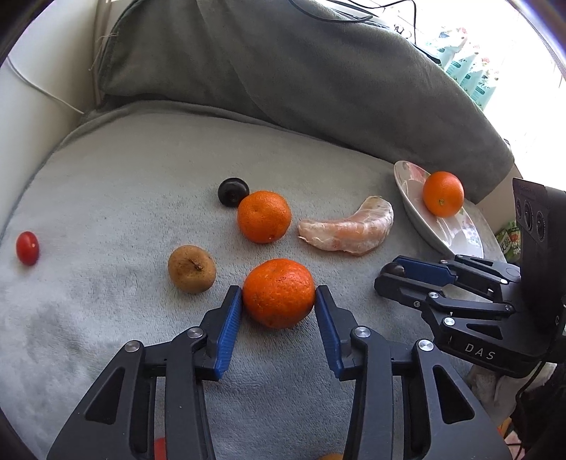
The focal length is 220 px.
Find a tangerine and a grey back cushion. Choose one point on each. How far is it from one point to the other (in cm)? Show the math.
Tangerine: pixel (278, 297), depth: about 10.2 cm
Grey back cushion: pixel (283, 71), depth: about 20.1 cm
Gap in the image plane: about 22.1 cm
Depth gap = 20.1 - 10.2 = 9.9 cm
Straight-line distance = sqrt(gap in the image plane^2 + depth gap^2) = sqrt(22.1^2 + 9.9^2) = 24.2 cm
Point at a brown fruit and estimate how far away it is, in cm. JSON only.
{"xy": [192, 269], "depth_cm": 10.7}
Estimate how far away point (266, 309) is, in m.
0.10
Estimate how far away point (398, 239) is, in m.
0.20
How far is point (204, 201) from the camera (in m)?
0.16
